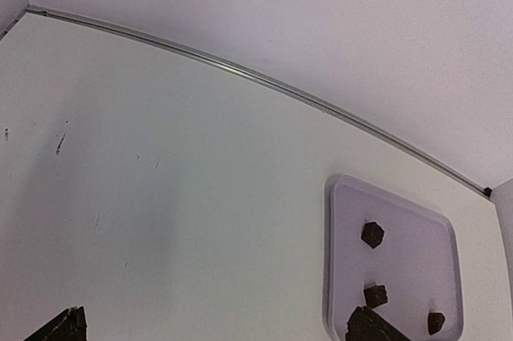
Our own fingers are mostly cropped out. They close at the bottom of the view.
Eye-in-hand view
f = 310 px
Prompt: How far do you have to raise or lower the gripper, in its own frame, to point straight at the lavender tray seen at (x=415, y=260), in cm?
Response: It's 19.2 centimeters down.

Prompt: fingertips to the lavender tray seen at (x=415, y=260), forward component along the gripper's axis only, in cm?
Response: 22.8 centimeters in the pointing direction.

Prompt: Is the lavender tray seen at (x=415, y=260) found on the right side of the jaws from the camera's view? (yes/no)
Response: yes

